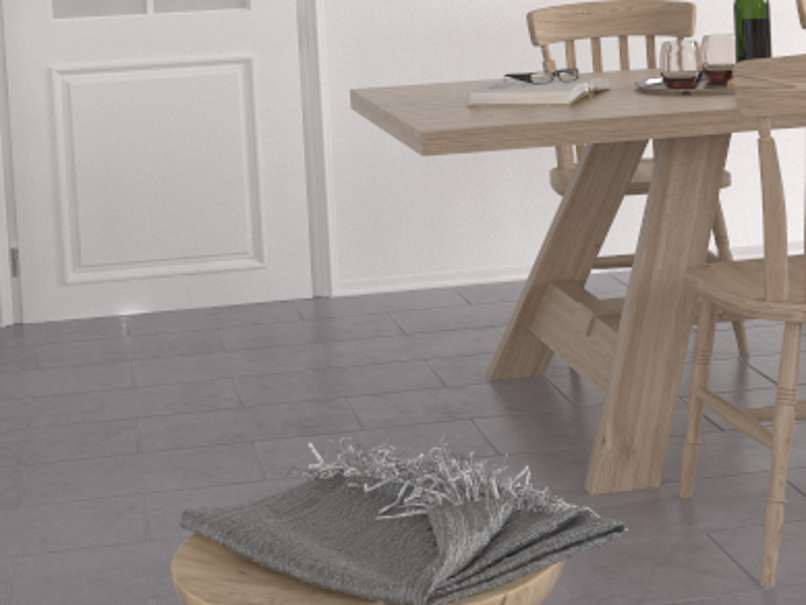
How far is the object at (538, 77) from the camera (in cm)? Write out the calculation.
Edge pixels: (505, 80), (579, 74)
Real span ≈ 16.5 cm
Span in pixels = √((579 − 505)² + (80 − 74)²) = 74 px
Focal length ≈ 1840 px
Depth = focal length × real span / span in pixels = 1840 × 16.5 / 74 = 410.3 cm
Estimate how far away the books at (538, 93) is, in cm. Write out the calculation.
Edge pixels: (469, 93), (607, 89)
Real span ≈ 30.6 cm
Span in pixels = √((607 − 469)² + (93 − 89)²) = 138 px
Depth = focal length × real span / span in pixels = 1840 × 30.6 / 138 = 408.0 cm
